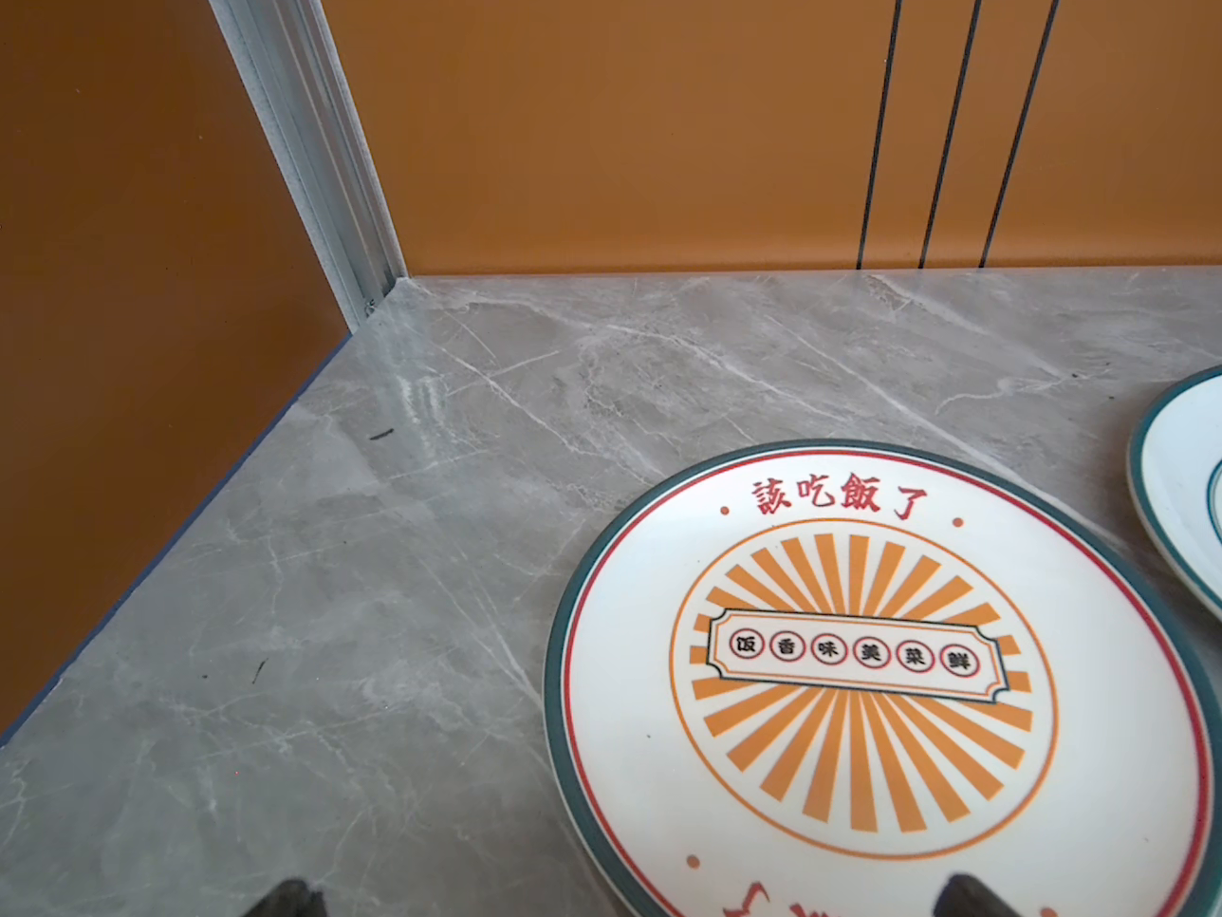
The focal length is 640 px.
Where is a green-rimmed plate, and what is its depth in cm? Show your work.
Location: (869, 685)
Edge pixels: (581, 839), (1186, 646)
Apparent size = √((1186 − 581)² + (839 − 646)²) = 635 px
Actual size ≈ 17.5 cm
Depth = focal length × actual size ÷ apparent size = 640 × 17.5 ÷ 635 = 17.6 cm
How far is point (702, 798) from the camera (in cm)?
17.7
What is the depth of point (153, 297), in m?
0.301
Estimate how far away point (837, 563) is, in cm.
22.7
